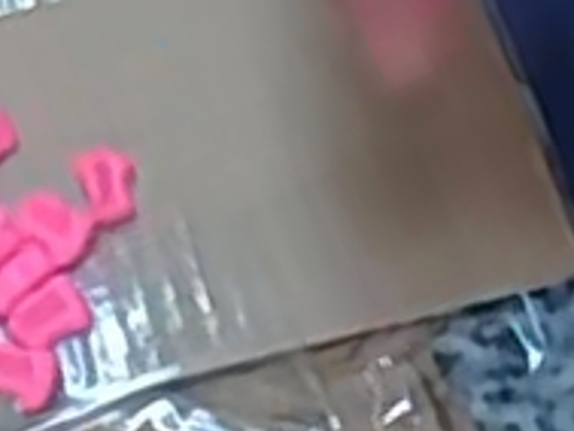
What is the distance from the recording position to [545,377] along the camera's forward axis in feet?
0.90

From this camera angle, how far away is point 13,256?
27.0 centimetres

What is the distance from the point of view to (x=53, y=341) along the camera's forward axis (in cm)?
26.6

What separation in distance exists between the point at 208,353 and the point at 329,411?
2.0 centimetres

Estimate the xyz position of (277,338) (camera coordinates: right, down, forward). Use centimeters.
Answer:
(-0.1, 1.8, 26.9)

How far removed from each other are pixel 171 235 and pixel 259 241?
0.047 feet

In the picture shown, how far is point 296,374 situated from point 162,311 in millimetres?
22

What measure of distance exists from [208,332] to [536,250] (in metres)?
0.05

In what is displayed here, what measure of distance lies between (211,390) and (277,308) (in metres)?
0.02

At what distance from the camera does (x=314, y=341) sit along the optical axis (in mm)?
269

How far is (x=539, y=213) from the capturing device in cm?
27.5

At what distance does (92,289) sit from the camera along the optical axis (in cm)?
27.0

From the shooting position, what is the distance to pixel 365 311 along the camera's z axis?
27.1 cm

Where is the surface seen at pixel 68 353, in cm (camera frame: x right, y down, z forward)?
(-3.2, 2.0, 26.6)

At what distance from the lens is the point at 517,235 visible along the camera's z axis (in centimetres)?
27.3

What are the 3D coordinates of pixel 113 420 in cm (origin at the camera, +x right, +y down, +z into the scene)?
(-2.5, 3.0, 26.5)

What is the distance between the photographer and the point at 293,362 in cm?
26.9
